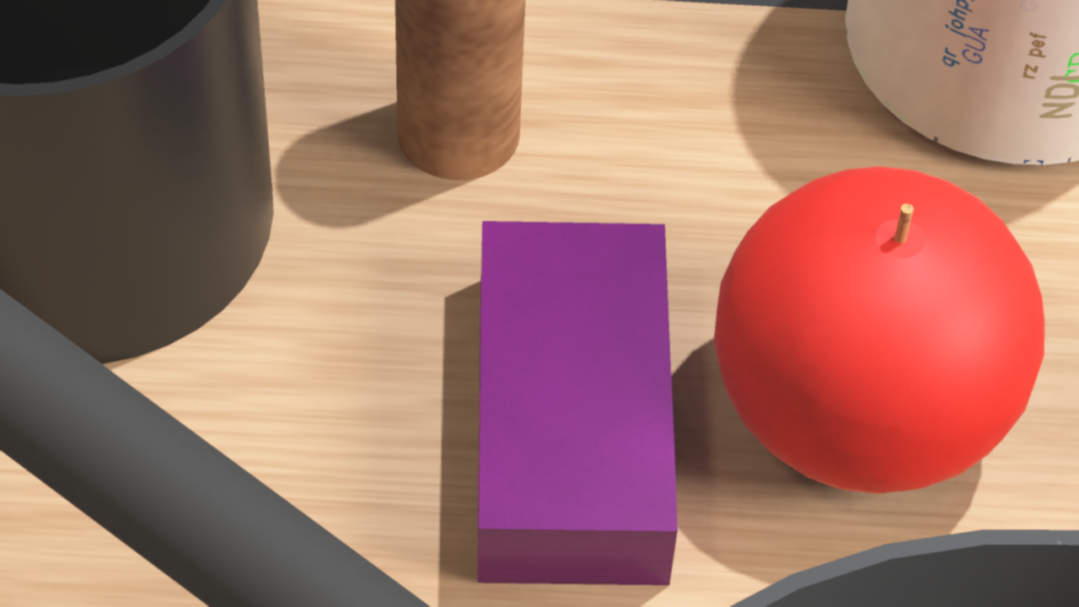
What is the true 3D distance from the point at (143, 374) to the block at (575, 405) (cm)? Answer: 10.3
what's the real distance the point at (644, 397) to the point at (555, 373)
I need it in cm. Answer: 2.0
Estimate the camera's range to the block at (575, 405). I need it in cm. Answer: 57.4
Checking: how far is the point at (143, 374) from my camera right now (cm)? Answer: 60.3
